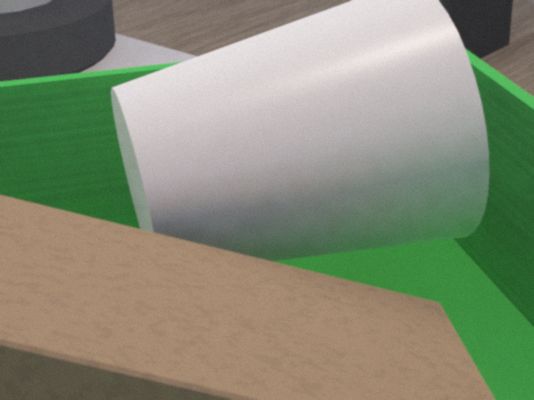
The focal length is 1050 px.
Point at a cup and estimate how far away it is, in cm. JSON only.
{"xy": [313, 137], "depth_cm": 29.0}
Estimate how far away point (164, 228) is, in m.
0.29
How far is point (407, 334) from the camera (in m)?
0.25
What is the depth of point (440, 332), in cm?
25.5
